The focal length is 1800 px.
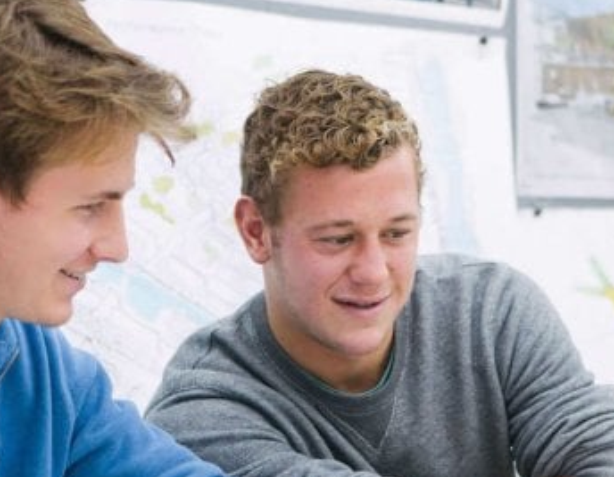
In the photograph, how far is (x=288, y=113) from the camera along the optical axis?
5.94ft

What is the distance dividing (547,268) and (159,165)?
77cm

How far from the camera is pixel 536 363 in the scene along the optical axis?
1.95 metres

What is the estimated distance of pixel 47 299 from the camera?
4.19 feet

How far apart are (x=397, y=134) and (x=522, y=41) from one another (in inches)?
37.2

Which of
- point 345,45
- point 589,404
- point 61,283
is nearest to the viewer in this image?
point 61,283

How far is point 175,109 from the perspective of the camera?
4.39 ft

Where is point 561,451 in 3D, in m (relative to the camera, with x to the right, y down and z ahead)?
(0.27, 0.22, 1.89)

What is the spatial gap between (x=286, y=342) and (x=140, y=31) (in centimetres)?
47

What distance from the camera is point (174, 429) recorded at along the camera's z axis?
177cm

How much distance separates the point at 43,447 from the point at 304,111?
518mm

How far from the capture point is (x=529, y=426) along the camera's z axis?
1.93 meters

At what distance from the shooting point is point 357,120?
1.79 m

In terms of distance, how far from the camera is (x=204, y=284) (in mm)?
2191

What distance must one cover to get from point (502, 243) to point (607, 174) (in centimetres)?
32

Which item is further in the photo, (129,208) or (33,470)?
(129,208)

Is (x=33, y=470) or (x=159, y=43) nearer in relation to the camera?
(x=33, y=470)

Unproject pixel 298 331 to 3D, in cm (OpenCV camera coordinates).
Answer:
(-1, 9, 184)

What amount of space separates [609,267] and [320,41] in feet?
2.32

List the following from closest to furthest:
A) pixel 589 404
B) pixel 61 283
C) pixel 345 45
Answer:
pixel 61 283 → pixel 589 404 → pixel 345 45

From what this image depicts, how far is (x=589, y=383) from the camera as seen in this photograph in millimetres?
1976

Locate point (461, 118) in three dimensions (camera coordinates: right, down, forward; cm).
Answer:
(22, -17, 255)

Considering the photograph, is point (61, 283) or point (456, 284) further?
point (456, 284)
